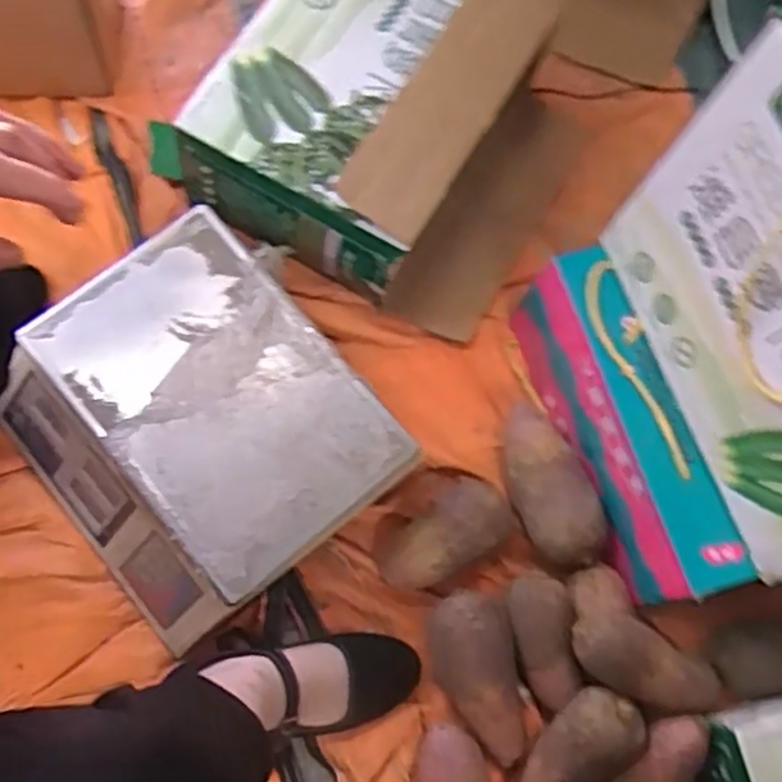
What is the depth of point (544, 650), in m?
0.710
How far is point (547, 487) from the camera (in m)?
0.736
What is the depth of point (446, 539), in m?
0.738
